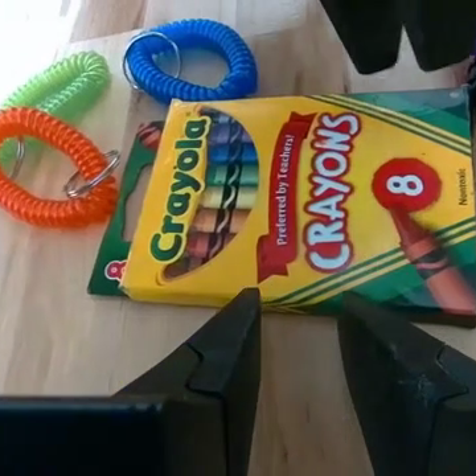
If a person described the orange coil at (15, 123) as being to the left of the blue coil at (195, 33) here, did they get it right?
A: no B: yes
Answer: B
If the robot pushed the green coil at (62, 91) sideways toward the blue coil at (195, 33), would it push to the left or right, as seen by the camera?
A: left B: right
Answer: B
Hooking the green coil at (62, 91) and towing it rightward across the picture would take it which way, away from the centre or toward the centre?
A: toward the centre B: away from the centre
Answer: A
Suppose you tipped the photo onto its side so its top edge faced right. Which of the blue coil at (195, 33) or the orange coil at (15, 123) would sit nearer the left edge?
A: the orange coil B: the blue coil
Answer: A
